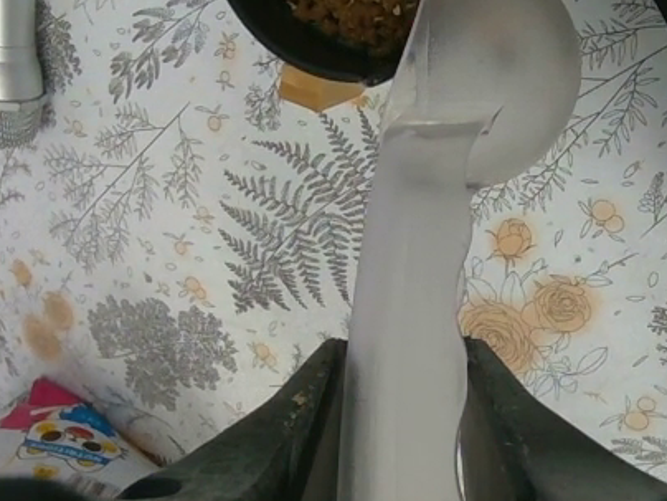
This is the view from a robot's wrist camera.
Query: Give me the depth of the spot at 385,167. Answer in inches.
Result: About 6.0 in from the camera.
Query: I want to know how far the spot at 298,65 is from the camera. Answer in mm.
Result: Close to 290 mm.
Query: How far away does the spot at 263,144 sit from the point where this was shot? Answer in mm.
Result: The camera is 384 mm from the spot at 263,144.
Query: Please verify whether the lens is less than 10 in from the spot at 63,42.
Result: no
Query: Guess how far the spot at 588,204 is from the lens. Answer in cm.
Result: Roughly 30.3 cm from the viewpoint.
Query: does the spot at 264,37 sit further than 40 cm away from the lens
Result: no
